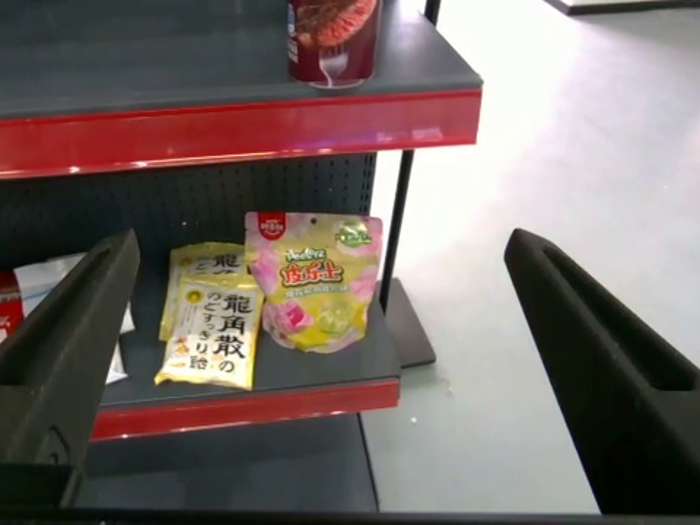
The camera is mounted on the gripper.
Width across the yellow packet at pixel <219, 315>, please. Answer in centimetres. I'd estimate 11.8 centimetres.
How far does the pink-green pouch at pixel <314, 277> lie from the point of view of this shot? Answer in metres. About 0.626 metres.
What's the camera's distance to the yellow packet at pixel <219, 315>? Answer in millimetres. Looks like 711 millimetres.
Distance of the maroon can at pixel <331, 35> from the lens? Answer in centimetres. It's roughly 32.0 centimetres from the lens.
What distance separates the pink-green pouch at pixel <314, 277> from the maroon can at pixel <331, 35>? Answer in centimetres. About 35.0 centimetres.
